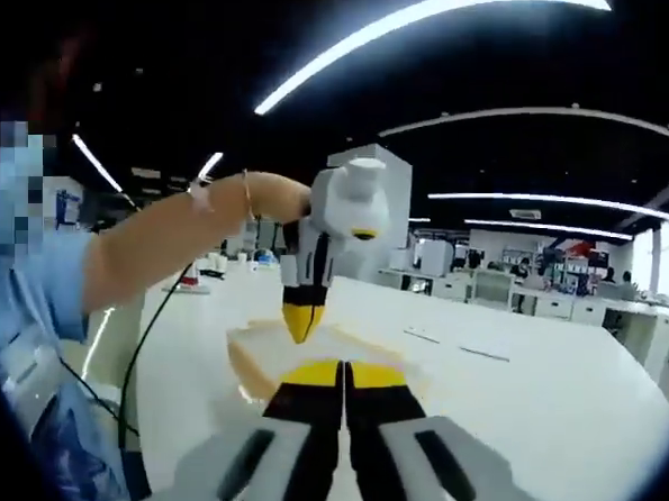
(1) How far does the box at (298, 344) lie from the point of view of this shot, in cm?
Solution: 24.3
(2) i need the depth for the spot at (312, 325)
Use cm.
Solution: 24.7
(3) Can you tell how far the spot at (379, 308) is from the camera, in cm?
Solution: 79.8
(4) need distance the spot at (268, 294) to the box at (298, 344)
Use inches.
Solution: 24.1
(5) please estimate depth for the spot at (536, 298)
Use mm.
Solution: 1627
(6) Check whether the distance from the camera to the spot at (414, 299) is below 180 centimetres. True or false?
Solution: True.
